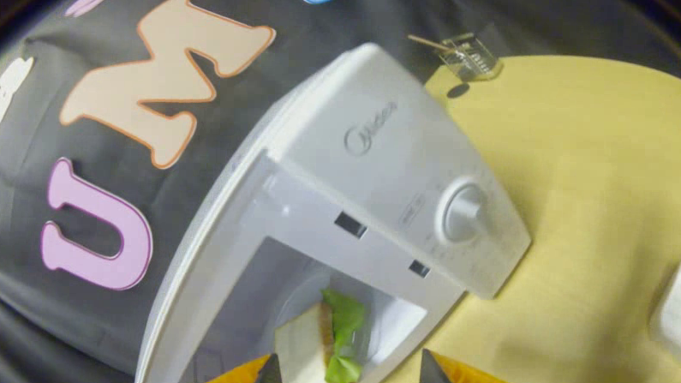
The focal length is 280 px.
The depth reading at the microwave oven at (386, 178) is 13.8 centimetres.
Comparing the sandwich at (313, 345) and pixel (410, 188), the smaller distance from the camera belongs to pixel (410, 188).
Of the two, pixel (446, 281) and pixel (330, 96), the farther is pixel (446, 281).
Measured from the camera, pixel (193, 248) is 13.4 centimetres away.
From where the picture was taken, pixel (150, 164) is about 42.3 centimetres away.
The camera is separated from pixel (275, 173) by 14.2 centimetres.
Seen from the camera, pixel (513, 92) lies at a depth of 40.6 centimetres.
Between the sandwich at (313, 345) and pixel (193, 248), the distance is 19.8 centimetres.
